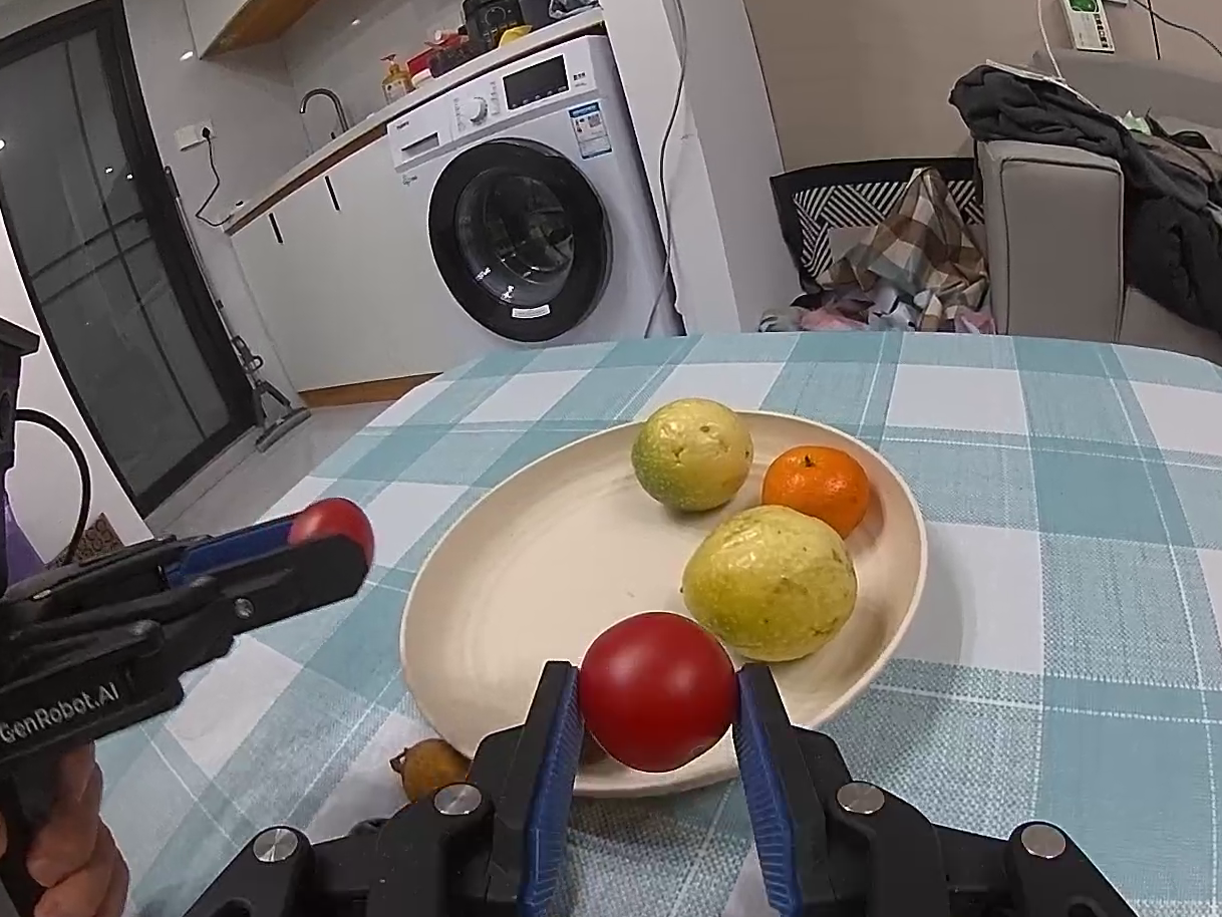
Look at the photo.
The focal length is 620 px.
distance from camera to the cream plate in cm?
27.3 cm
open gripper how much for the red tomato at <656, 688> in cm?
2.9 cm
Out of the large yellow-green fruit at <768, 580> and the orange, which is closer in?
the large yellow-green fruit
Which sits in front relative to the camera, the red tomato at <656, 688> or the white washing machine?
the red tomato
